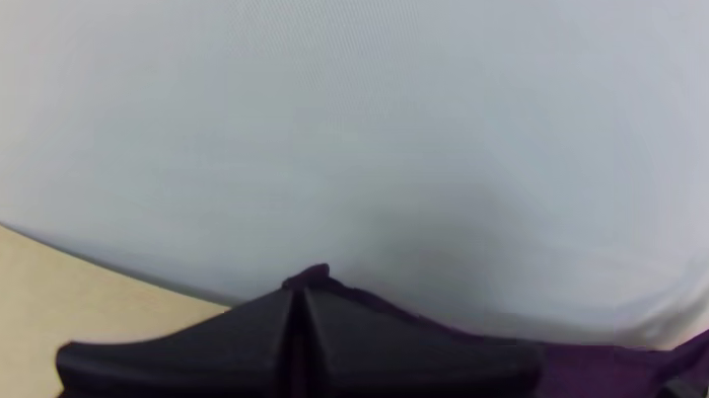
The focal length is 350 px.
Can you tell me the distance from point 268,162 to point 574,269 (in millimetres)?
247

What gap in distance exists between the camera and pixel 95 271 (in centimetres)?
18.8

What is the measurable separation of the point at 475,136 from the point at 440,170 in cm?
2.5

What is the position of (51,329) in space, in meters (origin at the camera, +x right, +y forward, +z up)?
(-0.188, 0.147, -0.085)

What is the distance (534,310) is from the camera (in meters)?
0.277

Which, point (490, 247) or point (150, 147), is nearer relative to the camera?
point (150, 147)

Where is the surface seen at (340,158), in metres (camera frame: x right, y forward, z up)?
(-0.006, 0.161, 0.019)

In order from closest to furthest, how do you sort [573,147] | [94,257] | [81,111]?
[81,111] → [573,147] → [94,257]

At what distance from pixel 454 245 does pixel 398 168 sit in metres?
0.072

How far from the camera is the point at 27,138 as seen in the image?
13.3 centimetres

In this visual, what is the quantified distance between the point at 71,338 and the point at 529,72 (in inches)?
11.37

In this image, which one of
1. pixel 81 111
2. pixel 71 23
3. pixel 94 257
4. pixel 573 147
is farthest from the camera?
pixel 94 257

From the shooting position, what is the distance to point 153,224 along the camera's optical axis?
0.609ft

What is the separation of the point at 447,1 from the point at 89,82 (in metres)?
0.157

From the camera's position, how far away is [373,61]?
0.129 metres

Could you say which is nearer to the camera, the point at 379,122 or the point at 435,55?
the point at 435,55

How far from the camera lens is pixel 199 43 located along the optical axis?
0.384 ft

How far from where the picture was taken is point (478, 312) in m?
0.268

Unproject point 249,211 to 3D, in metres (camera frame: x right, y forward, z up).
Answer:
(-0.056, 0.182, -0.007)

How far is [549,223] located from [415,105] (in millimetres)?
126

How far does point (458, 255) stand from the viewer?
0.216 metres

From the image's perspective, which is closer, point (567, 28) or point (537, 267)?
point (567, 28)

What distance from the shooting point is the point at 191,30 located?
11.3cm
